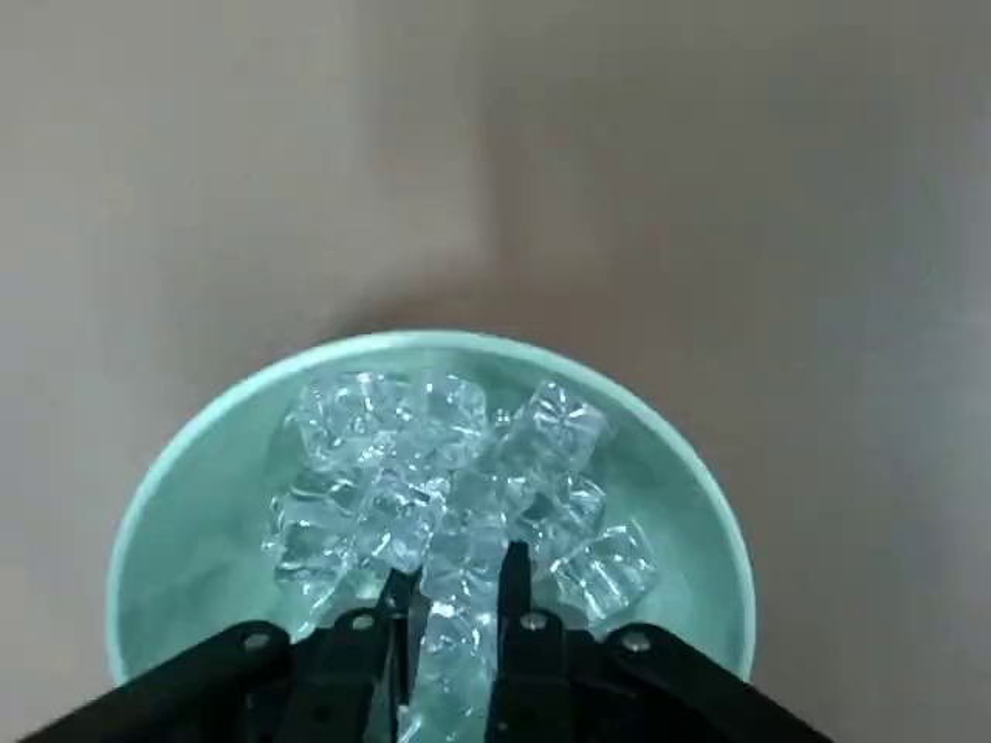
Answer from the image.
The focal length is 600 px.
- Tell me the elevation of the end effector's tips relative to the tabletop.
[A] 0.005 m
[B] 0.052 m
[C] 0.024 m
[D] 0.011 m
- [C]
